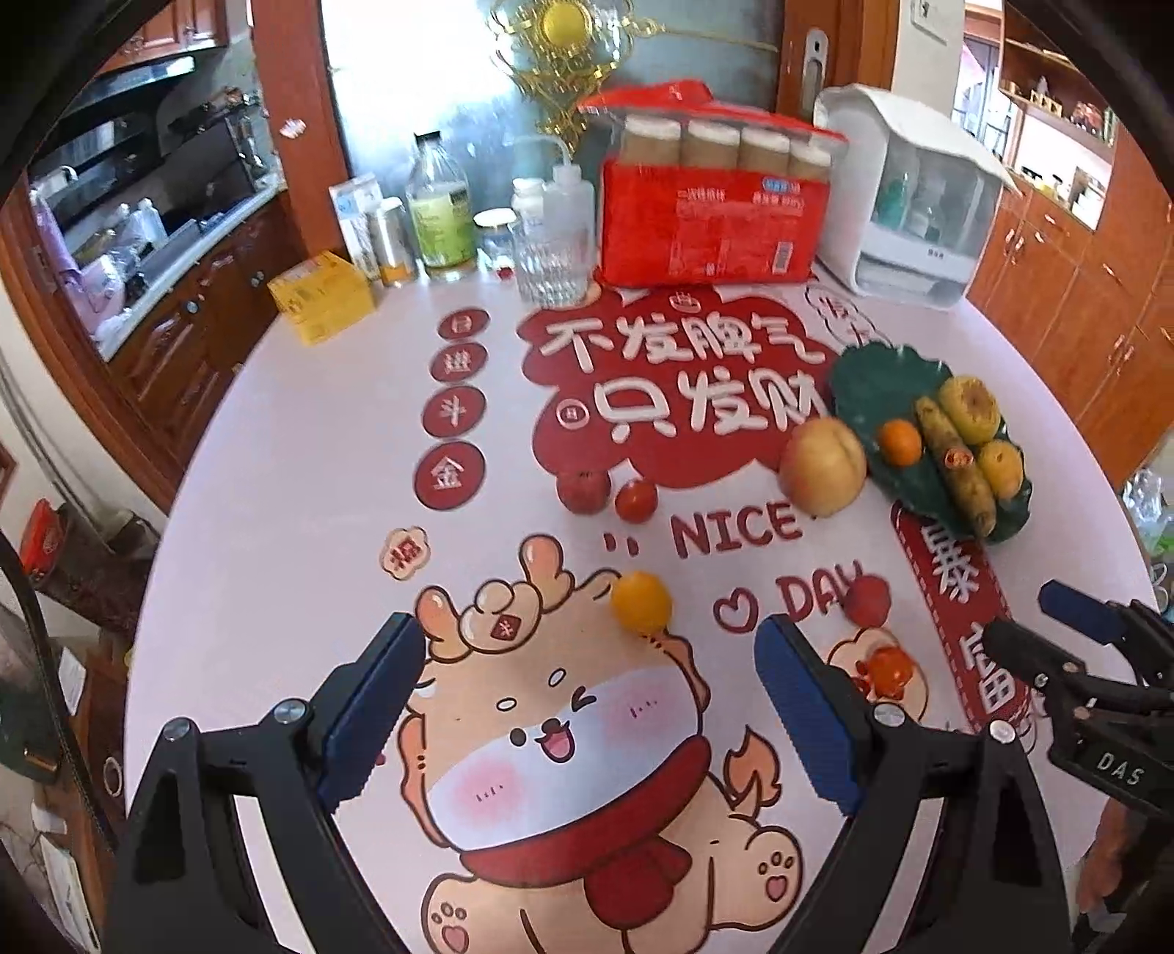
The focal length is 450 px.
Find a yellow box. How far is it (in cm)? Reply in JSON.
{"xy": [323, 293], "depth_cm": 42.2}
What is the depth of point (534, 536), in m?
0.289
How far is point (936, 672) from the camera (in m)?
0.218
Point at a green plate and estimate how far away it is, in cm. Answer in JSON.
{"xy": [878, 382], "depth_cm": 36.3}
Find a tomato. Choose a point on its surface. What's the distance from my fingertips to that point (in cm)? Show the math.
Where the fingertips would meet: at (583, 615), depth ≈ 13.1 cm
Tomato: at (637, 498), depth ≈ 27.9 cm
Forward = object depth - fingertip depth = 27.9 - 13.1 = 14.8 cm
Right of the fingertips ≈ 3.4 cm
Down from the fingertips ≈ -3.4 cm
Straight-line distance = √(forward² + right² + down²) = √(14.8² + 3.4² + (-3.4)²) = 15.6 cm
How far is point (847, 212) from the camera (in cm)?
41.5
